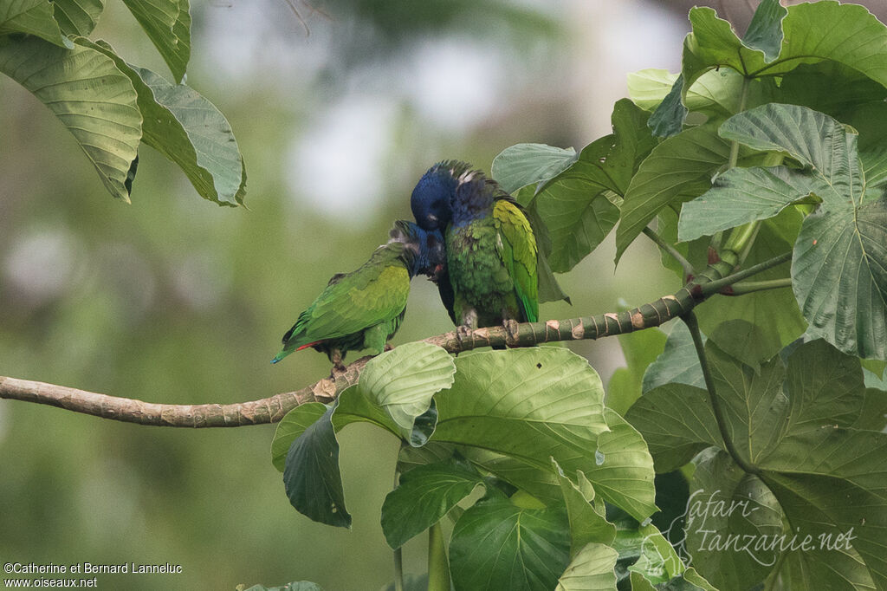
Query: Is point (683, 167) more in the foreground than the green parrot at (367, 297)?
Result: Yes
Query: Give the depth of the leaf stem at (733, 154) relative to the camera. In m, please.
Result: 1.037 m
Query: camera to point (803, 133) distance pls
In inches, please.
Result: 38.8 in
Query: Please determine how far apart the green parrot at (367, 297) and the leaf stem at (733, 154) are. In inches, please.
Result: 18.4 in
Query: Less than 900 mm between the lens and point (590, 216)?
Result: No
